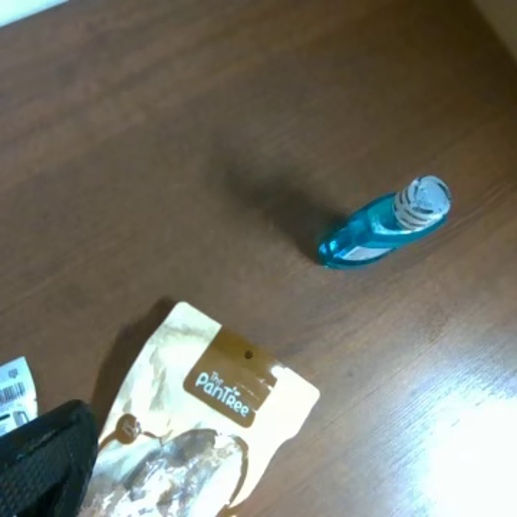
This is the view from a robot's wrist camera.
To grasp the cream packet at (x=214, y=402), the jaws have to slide left.
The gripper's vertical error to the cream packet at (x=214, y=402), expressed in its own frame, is 0.20 m down.
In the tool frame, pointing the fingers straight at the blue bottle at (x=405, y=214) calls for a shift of 0.06 m right and 0.04 m down.
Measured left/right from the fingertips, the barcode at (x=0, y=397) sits 0.26 m left.
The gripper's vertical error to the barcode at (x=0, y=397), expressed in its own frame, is 0.19 m down.
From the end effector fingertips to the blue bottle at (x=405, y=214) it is 0.25 m.
